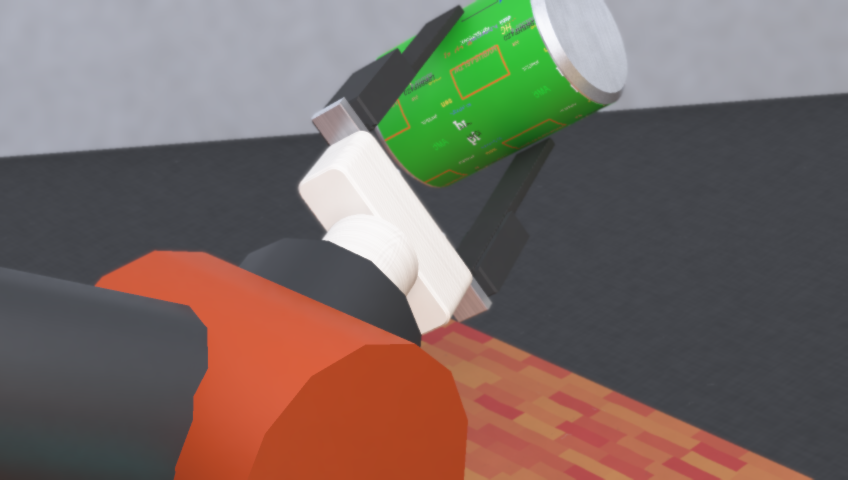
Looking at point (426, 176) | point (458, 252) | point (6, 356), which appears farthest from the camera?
point (426, 176)

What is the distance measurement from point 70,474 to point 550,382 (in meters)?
0.448

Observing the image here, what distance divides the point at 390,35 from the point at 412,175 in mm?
2195

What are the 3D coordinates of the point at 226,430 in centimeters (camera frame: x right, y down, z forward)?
(-6.3, 6.1, 57.0)

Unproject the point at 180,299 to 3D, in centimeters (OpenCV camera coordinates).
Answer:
(-8.4, 2.1, 62.1)

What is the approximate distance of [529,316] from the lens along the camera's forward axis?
2491 millimetres

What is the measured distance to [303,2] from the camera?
302.7 centimetres

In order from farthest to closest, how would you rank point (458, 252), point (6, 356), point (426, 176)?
point (426, 176) → point (458, 252) → point (6, 356)

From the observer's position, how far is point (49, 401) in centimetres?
55.7

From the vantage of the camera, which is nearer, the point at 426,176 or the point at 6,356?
the point at 6,356

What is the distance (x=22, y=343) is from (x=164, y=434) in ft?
0.181

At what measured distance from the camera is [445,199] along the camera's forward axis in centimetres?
284.9

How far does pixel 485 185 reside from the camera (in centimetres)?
288.0

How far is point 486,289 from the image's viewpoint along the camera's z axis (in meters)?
0.775

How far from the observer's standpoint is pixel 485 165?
0.878 m

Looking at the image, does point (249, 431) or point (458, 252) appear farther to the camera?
point (458, 252)

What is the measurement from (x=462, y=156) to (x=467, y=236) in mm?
63

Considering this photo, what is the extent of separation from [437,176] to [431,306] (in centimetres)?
15.0

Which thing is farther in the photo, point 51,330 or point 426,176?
point 426,176

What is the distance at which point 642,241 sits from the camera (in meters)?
2.656

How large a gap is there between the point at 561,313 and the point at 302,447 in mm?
1931

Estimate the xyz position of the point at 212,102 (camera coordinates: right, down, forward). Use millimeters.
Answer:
(-368, -239, 3118)

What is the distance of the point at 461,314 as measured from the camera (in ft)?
2.554
